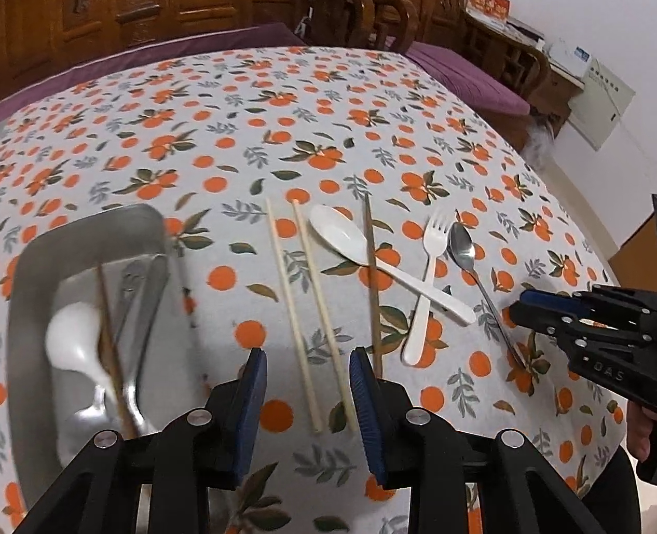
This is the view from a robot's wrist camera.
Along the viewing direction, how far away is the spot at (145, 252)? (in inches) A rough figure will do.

Around 9 inches.

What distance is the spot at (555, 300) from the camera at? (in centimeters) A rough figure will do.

Around 19 centimeters.

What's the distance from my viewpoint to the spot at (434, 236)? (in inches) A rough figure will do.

Around 11 inches.

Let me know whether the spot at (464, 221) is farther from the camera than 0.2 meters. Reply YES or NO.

YES.

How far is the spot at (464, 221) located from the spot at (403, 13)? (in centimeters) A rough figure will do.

Around 67 centimeters.

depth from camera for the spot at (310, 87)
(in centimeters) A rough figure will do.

Around 42 centimeters.

